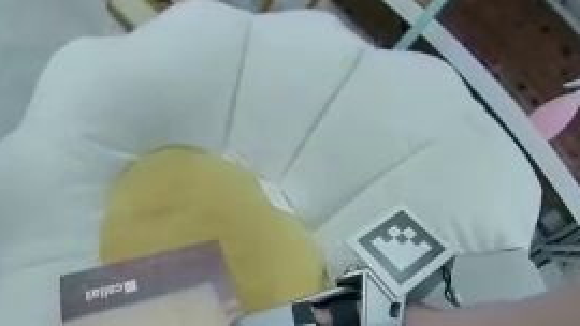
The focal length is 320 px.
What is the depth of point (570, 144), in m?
1.053
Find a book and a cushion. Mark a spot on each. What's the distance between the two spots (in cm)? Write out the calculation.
Book: at (147, 324), depth ≈ 26.1 cm
Cushion: at (183, 204), depth ≈ 46.2 cm
Offset in the image plane ≈ 10.7 cm
Depth offset = 46.2 - 26.1 = 20.1 cm
Total distance = √(offset in the image plane² + depth offset²) = √(10.7² + 20.1²) = 22.8 cm
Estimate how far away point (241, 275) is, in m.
0.439
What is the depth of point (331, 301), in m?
0.250
